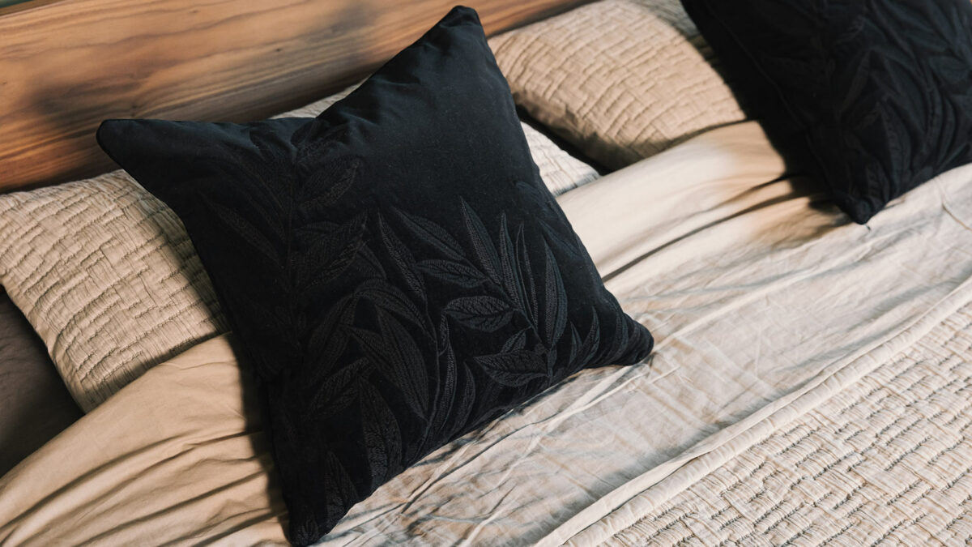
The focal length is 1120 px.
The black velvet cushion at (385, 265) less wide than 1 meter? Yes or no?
Yes.
